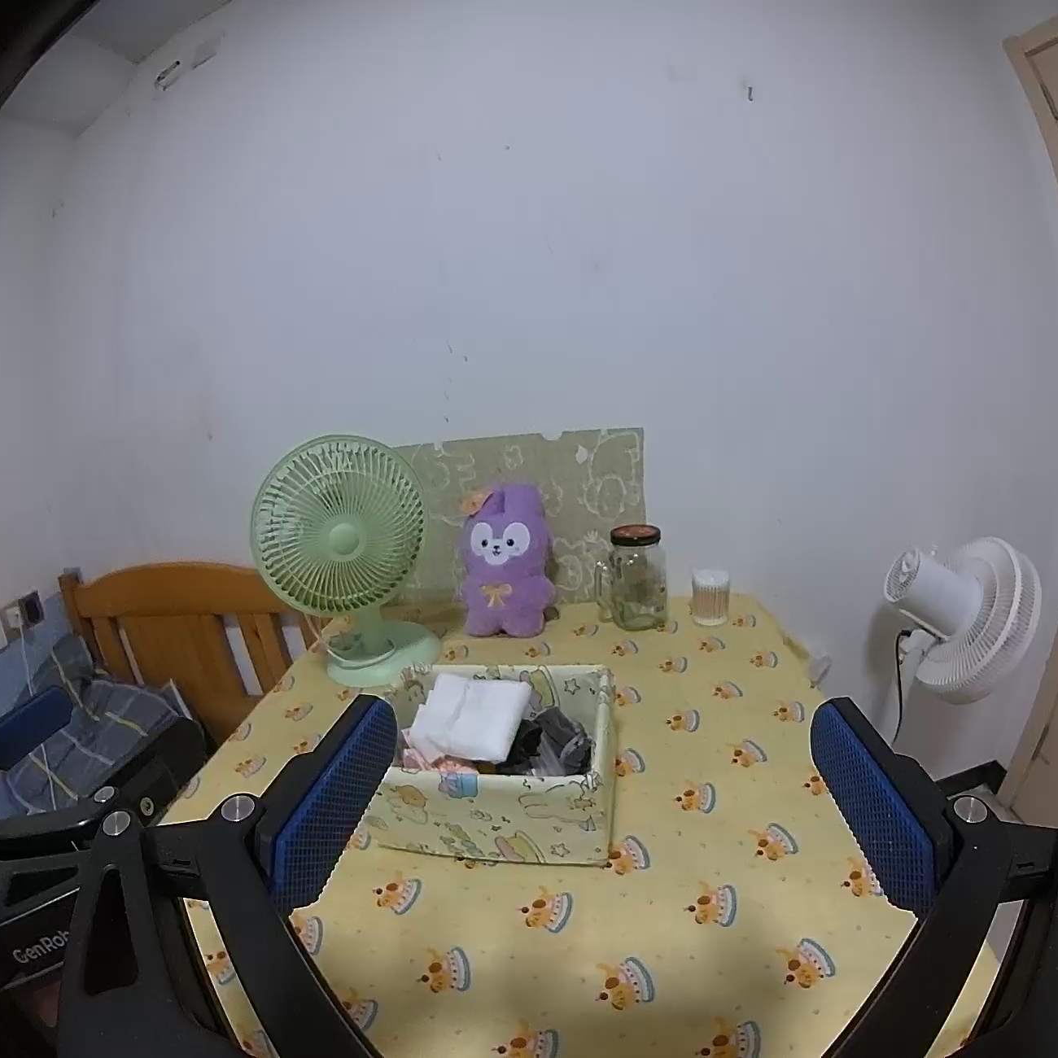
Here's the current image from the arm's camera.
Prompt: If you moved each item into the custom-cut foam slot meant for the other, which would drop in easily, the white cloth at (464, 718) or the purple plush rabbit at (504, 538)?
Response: the white cloth

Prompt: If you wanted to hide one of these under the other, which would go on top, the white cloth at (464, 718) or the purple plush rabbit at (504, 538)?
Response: the purple plush rabbit

